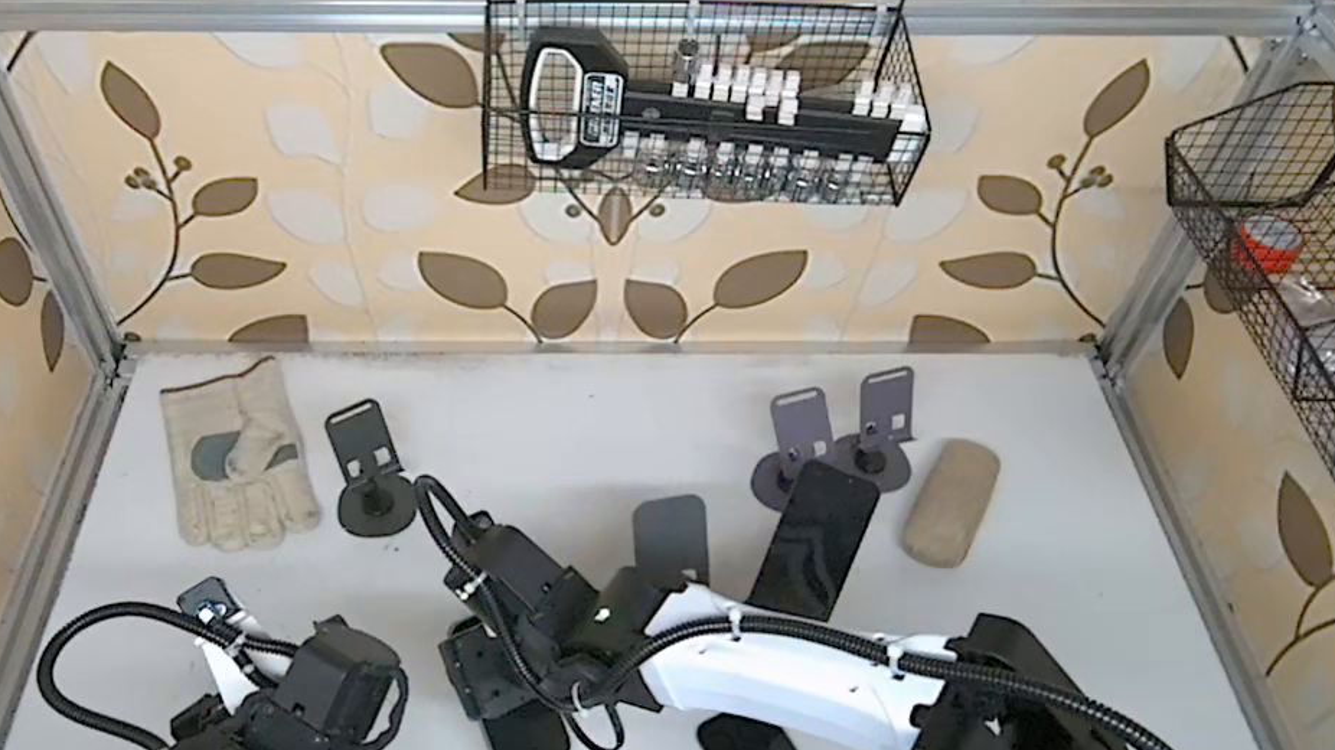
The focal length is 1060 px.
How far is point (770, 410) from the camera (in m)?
1.040
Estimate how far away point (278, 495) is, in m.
1.085
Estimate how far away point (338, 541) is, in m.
1.073
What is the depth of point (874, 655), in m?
0.554
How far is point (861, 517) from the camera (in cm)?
90.9
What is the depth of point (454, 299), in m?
1.215
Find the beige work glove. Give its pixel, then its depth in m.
(234, 443), 1.125 m
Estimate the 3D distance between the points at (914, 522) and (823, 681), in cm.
54.2
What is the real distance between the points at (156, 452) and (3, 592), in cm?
20.4
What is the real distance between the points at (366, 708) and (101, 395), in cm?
77.7
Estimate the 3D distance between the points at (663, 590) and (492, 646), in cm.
13.1
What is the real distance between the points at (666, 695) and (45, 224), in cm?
85.5
